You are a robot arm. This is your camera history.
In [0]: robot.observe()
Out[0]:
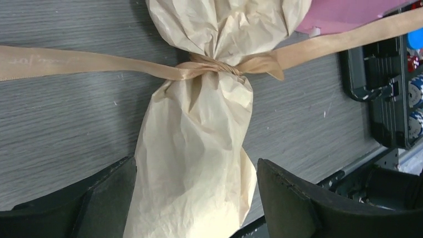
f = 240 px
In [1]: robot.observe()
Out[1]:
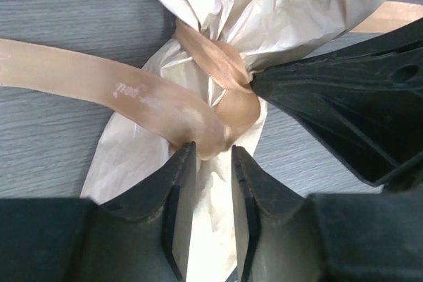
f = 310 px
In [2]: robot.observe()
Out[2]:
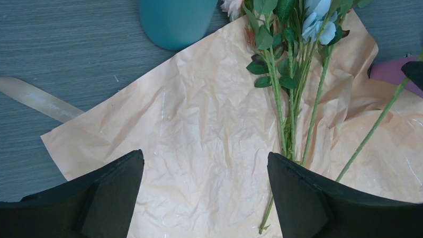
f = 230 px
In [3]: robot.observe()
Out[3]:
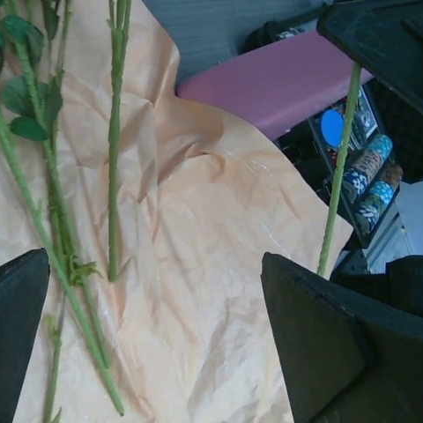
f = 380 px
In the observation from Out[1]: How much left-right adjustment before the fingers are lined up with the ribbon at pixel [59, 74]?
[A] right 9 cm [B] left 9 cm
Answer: [B] left 9 cm
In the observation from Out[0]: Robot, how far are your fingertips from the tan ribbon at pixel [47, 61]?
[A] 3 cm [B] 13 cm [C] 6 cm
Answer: [B] 13 cm
